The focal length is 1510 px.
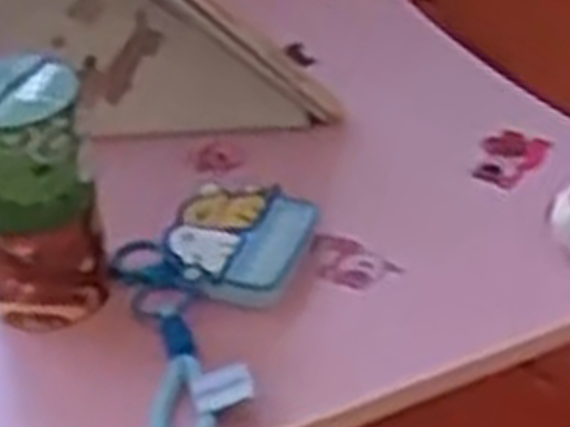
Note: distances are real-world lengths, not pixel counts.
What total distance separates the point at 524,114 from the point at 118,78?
0.217 m

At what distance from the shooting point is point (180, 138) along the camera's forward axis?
81.6 centimetres

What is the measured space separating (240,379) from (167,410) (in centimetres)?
3.4

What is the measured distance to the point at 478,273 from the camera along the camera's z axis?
28.32 inches

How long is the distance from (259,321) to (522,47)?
2.020 feet

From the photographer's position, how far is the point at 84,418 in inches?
26.00

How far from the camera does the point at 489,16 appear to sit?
1.247 meters

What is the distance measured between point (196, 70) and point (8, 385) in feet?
0.721

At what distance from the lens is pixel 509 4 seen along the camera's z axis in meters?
1.235

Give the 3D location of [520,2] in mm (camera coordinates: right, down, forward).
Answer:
(193, -174, 1232)

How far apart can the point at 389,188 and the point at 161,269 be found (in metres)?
0.123

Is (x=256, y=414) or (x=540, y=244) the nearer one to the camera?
(x=256, y=414)

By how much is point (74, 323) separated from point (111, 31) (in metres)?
0.187

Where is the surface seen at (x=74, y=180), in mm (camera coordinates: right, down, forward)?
(-89, -14, 657)

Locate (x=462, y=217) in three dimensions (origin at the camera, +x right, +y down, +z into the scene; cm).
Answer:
(8.8, 0.2, 74.8)

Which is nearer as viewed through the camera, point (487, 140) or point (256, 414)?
point (256, 414)

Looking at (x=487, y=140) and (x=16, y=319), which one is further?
(x=487, y=140)

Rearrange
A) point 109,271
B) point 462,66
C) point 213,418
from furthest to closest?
point 462,66
point 109,271
point 213,418

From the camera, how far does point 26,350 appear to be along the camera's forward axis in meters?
0.689

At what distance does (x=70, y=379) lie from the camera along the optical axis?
2.218 ft

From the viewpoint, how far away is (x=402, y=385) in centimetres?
66.3

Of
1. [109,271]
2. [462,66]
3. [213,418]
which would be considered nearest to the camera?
[213,418]

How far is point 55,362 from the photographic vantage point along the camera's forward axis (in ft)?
2.241
